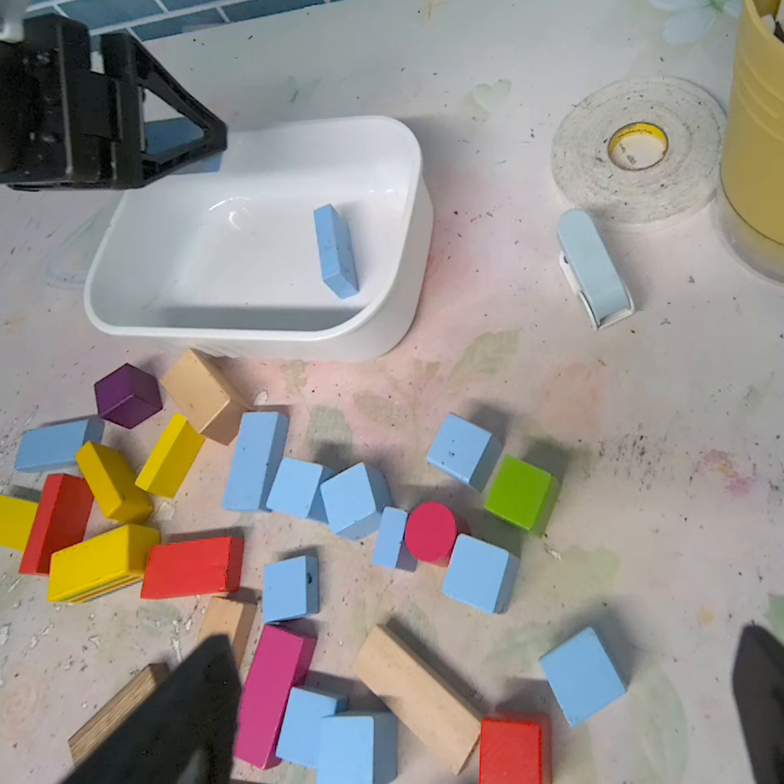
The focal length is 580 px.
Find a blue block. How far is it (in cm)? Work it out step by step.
Pixel: (579, 670)
Opposite edges: (553, 692), (611, 660)
Size in the image = √((611 - 553)² + (692 - 660)²) = 66 px
Actual size ≈ 3.0 cm
Distance from the camera = focal length × actual size / size in the image = 580 × 3.0 / 66 = 26.4 cm
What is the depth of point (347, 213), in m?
0.467
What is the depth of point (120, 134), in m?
0.279
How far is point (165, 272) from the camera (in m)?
0.478
